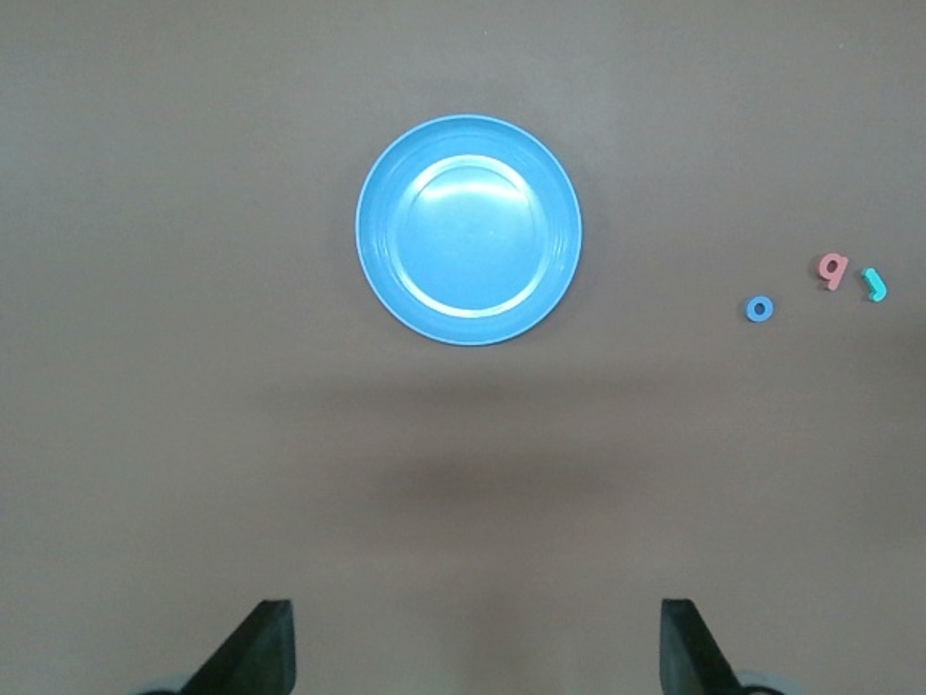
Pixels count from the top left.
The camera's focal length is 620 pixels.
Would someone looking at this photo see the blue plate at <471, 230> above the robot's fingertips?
Yes.

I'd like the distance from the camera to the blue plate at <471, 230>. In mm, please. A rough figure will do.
The blue plate at <471, 230> is at a depth of 561 millimeters.

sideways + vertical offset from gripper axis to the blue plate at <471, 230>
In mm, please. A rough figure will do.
You point straight at the blue plate at <471, 230> after moving 33 millimeters to the left and 160 millimeters up.

